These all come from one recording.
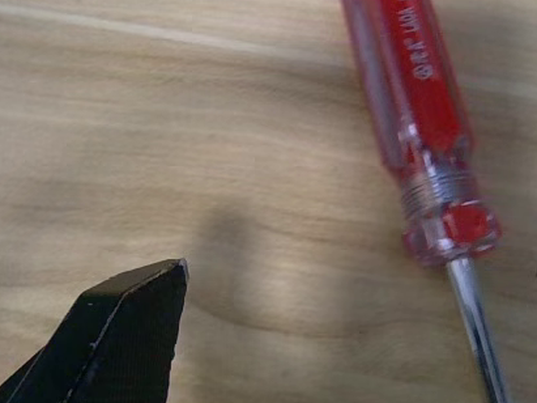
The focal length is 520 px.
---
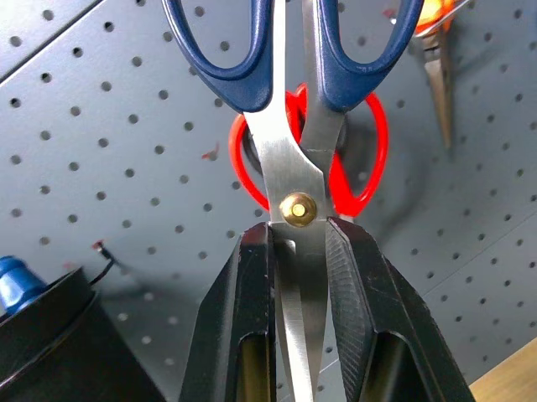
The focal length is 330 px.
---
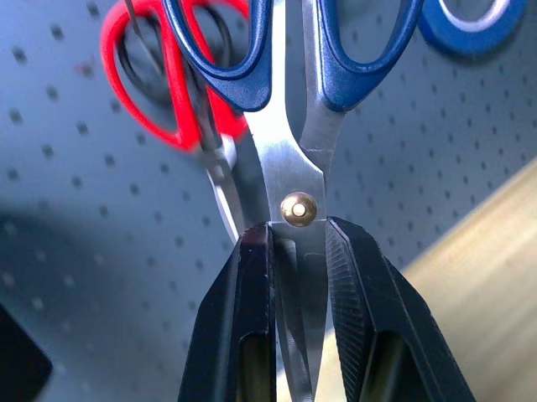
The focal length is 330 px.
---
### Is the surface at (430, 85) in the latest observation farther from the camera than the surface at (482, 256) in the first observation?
yes

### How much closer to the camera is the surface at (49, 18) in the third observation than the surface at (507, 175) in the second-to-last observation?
6.5 cm

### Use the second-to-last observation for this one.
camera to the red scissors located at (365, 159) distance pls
approx. 23.1 cm

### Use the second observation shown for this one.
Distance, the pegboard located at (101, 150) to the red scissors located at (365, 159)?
approx. 18.3 cm

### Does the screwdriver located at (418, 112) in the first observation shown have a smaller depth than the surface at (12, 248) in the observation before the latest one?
yes

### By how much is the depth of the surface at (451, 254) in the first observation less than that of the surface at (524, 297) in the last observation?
13.5 cm

